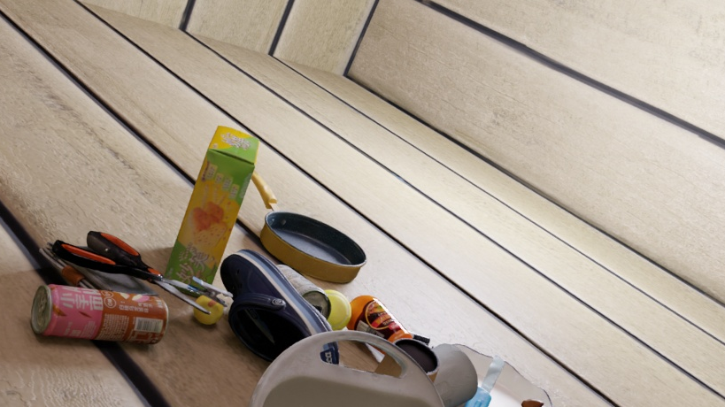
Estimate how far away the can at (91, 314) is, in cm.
93.5
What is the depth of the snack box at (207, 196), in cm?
116.2
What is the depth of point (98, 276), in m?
1.016
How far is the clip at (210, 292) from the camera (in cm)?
101.8
